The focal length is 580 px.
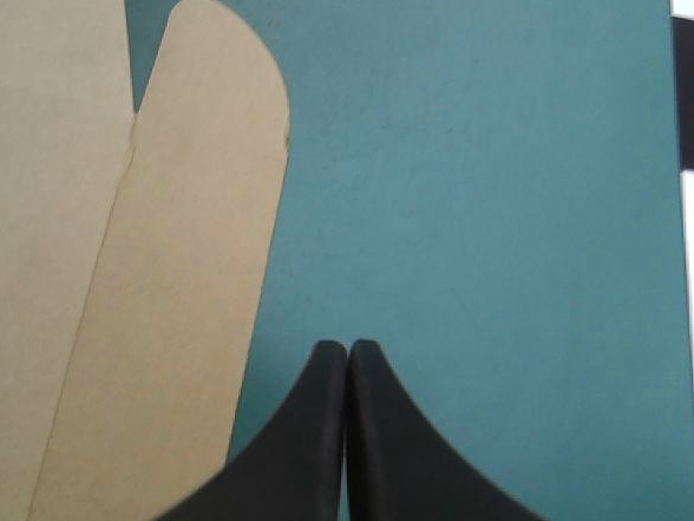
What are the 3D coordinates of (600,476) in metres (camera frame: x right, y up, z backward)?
(0.161, -0.137, -0.384)

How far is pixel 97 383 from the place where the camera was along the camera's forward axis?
0.34 m

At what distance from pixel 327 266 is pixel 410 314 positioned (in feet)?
0.20

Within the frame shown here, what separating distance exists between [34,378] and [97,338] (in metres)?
0.04

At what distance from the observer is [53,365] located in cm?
33.4

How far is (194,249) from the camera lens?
1.197 feet

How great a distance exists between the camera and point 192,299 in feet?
1.18

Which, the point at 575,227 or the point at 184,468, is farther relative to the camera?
the point at 575,227

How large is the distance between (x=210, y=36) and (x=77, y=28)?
85 millimetres

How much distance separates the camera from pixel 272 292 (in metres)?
0.37

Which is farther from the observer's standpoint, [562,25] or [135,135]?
[562,25]

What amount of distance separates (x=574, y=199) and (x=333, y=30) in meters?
0.21

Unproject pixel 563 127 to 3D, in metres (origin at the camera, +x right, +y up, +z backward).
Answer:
(0.158, 0.097, -0.424)

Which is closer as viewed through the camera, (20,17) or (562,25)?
(20,17)

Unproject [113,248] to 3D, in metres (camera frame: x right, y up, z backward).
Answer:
(-0.142, 0.007, -0.356)

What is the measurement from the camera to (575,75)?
1.423 ft

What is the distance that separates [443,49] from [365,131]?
8.9 centimetres

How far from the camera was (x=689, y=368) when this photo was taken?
0.41 m

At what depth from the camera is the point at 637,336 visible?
40.5 centimetres

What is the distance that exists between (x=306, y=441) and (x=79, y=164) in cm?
33.1

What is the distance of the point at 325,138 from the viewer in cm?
39.2
